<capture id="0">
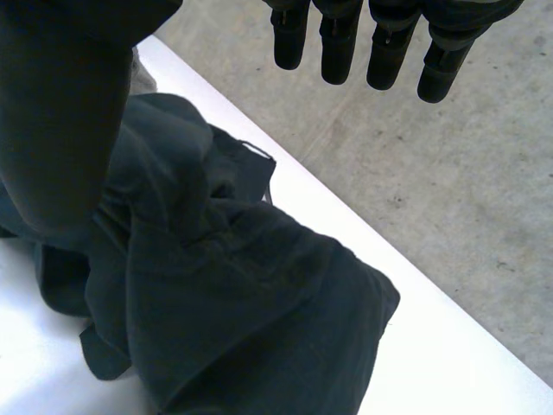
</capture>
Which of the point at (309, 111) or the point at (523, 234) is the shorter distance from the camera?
The point at (523, 234).
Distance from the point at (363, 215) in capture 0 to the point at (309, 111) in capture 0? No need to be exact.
About 25 centimeters.
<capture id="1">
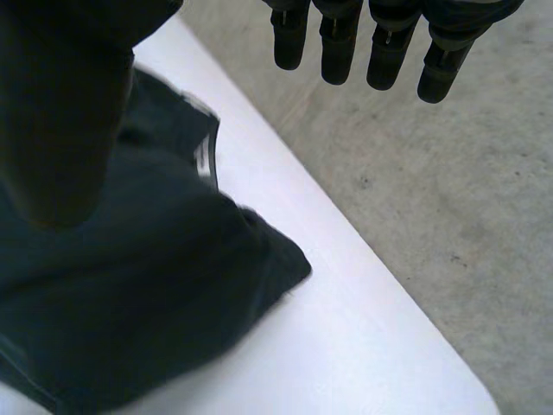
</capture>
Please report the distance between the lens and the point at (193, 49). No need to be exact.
About 76 centimeters.
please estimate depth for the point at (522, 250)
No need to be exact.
About 52 centimeters.
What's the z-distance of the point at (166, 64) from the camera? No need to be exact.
About 67 centimeters.
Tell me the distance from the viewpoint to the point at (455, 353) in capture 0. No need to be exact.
About 55 centimeters.
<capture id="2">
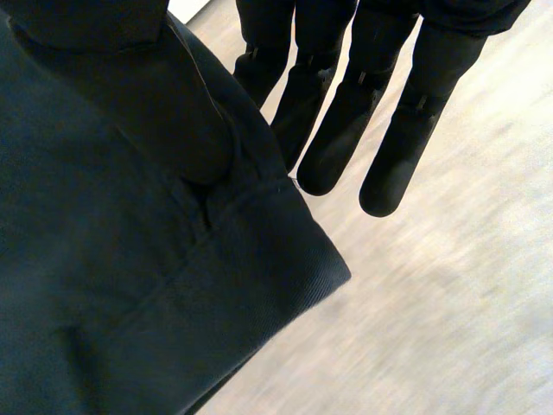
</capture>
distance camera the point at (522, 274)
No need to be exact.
About 58 centimeters.
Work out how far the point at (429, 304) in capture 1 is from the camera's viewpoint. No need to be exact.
About 62 centimeters.
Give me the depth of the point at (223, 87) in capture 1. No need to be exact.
About 73 centimeters.
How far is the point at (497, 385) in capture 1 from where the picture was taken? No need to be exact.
About 58 centimeters.
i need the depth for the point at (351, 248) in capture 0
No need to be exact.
About 62 centimeters.
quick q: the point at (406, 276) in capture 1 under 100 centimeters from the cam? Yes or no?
Yes.
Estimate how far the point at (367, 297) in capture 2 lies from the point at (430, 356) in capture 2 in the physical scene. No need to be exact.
About 14 centimeters.
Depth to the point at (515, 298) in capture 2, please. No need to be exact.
About 57 centimeters.
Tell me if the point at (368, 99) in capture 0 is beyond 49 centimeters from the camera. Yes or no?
Yes.
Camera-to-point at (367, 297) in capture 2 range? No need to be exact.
About 63 centimeters.
